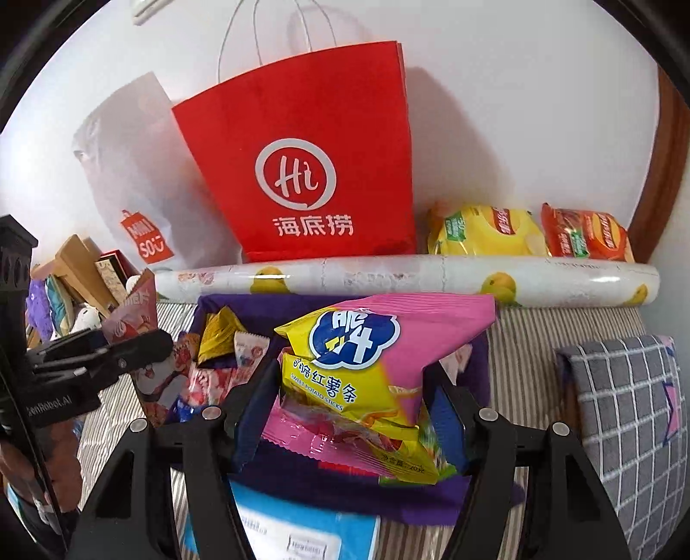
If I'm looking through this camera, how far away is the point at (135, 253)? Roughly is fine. 0.33 meters
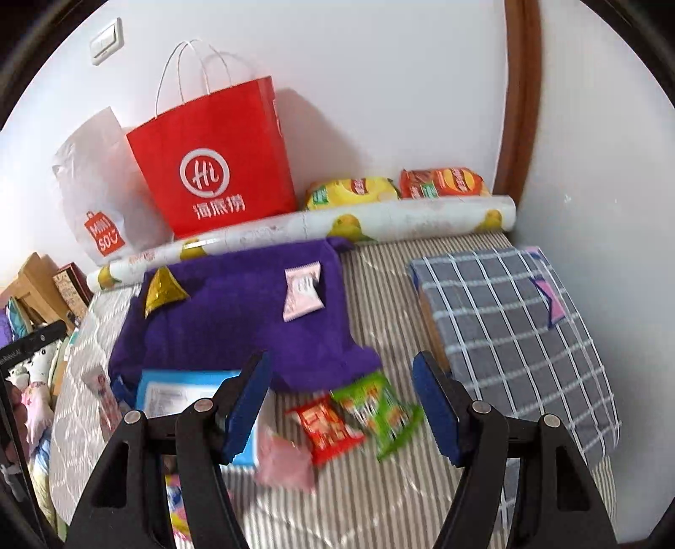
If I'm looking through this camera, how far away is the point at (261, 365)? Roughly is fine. 0.10 meters
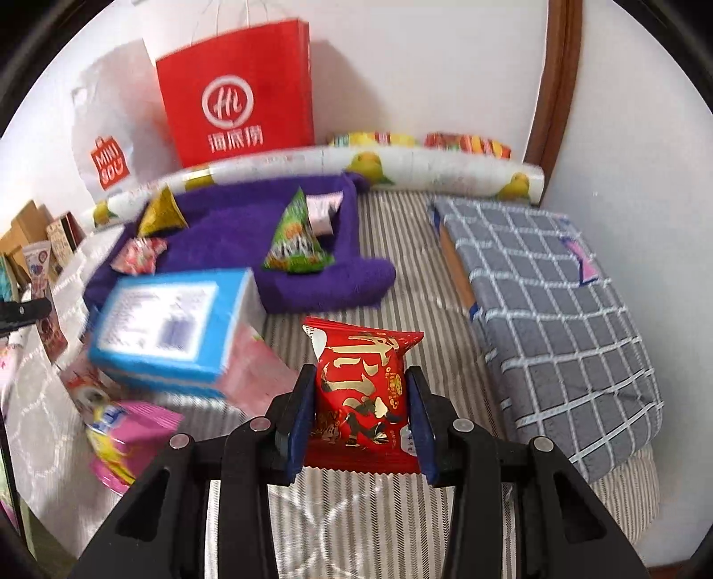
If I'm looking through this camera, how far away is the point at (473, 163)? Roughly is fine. 0.35 meters
